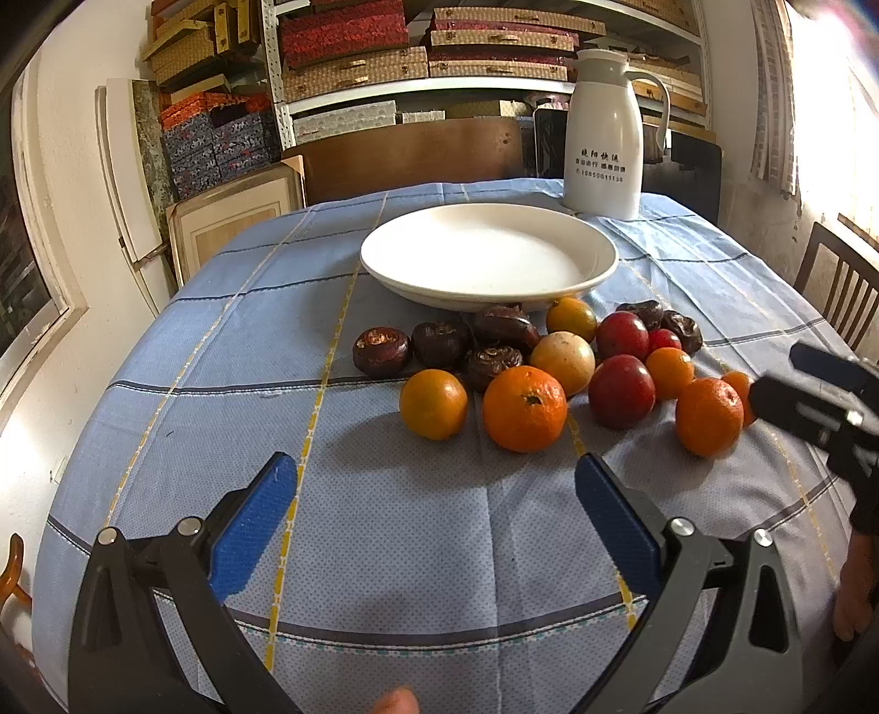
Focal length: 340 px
A rangefinder aimed at the white thermos jug accidentally measured the pale yellow fruit at (566, 355) instead. Is the resulting reading for the white thermos jug too high or too low? Too low
Suppose the image were accidentally flipped left-to-right. On which side of centre would the white thermos jug then be, right or left? Left
Pushing the white thermos jug from its right side in the image, would it travel toward the middle or the edge of the photo? The middle
